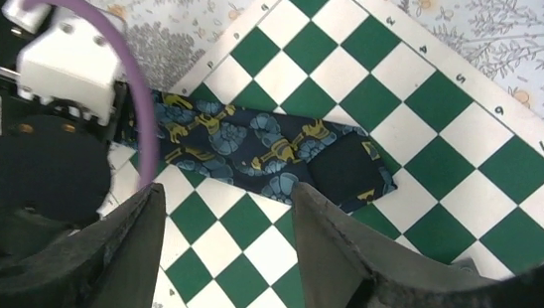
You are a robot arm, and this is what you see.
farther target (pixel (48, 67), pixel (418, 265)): Pixel (48, 67)
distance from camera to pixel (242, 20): 41.1 centimeters
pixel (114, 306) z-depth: 8.6 centimeters
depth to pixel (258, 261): 37.7 centimeters
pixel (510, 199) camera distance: 33.0 centimeters
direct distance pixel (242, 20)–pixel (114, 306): 36.3 centimeters
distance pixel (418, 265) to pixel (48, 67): 23.2 centimeters
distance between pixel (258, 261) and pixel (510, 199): 20.0 centimeters
